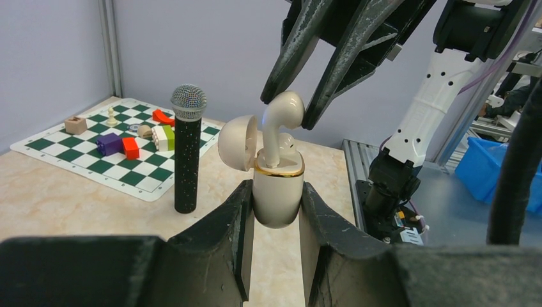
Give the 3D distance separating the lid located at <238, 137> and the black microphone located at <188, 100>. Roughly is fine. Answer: 30 cm.
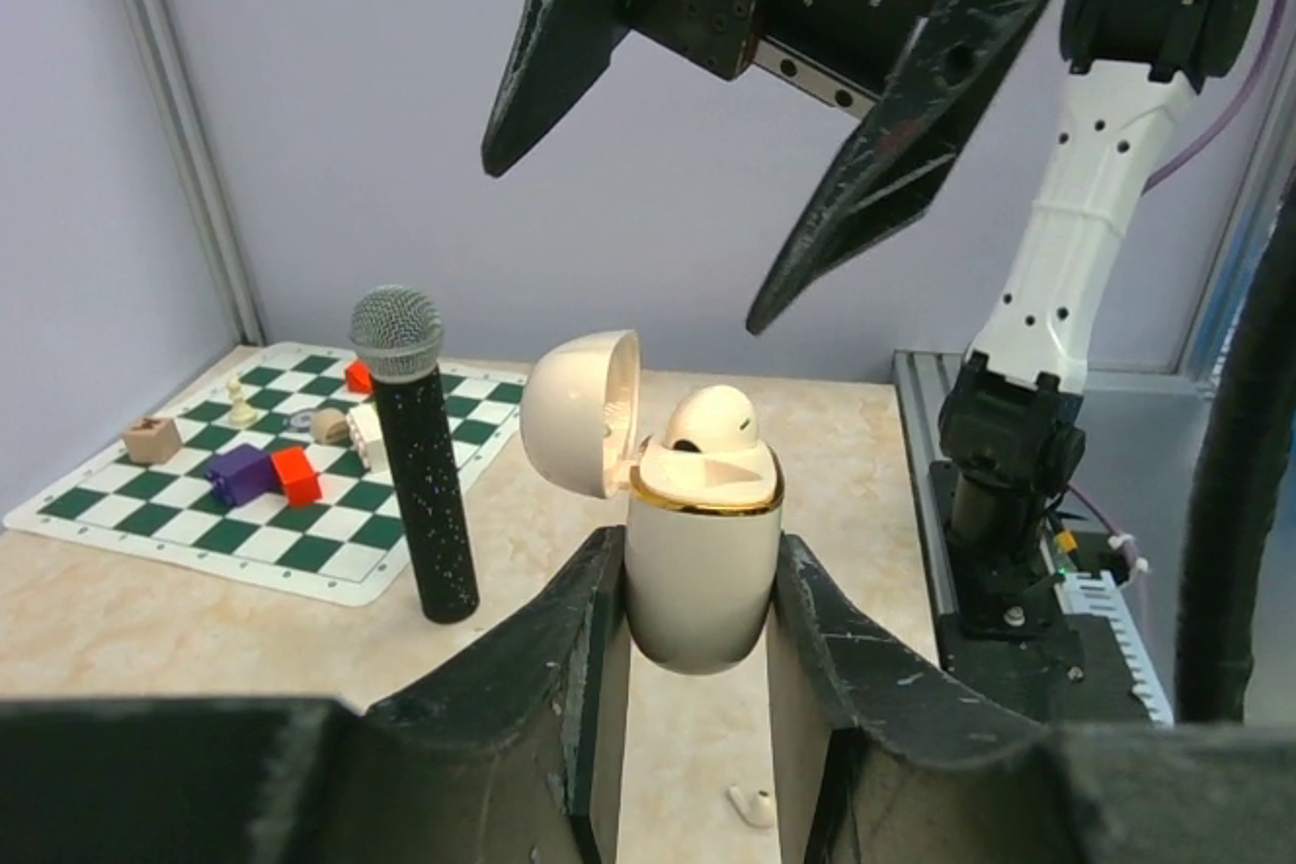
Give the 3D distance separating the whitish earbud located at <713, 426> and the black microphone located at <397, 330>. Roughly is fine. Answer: 38 cm.
